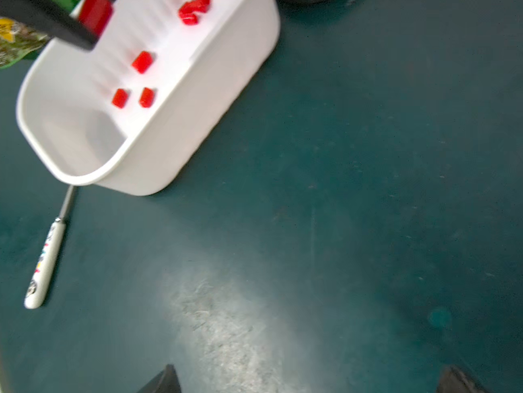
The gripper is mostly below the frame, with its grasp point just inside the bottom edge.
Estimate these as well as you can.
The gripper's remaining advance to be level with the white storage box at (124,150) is 14.5 cm.
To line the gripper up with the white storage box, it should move 13.6 cm to the left and 4.9 cm up.
